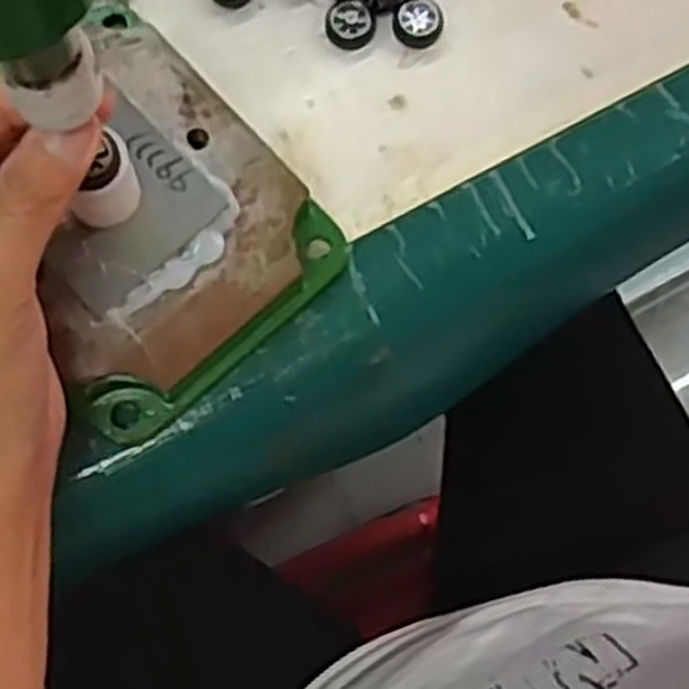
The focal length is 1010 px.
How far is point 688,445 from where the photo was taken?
660 mm

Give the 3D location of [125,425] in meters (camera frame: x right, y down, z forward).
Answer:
(-0.081, 0.030, 0.371)

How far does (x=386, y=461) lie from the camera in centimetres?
113.0

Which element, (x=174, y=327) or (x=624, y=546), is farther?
(x=624, y=546)

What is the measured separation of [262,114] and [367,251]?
0.234 ft

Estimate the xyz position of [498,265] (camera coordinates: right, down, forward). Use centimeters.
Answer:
(6.1, -3.2, 40.6)

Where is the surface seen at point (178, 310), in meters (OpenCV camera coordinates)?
(-0.059, -0.012, 0.353)

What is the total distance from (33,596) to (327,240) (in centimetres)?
16.8

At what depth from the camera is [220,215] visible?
35.6 cm

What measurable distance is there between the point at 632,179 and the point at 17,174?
24.3 centimetres

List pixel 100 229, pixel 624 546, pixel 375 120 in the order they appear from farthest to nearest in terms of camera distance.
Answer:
pixel 624 546 > pixel 375 120 > pixel 100 229

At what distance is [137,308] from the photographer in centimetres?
34.9

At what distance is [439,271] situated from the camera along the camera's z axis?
394mm

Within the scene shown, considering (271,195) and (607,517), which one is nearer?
(271,195)

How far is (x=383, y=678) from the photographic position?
48.3 cm

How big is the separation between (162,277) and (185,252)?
0.012m

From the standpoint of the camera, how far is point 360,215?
398 millimetres

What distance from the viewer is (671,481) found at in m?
0.642

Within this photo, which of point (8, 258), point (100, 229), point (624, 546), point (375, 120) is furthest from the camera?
point (624, 546)

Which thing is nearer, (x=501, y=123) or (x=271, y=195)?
(x=271, y=195)

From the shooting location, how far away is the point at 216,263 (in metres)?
0.358

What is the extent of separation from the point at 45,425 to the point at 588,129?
0.805 ft
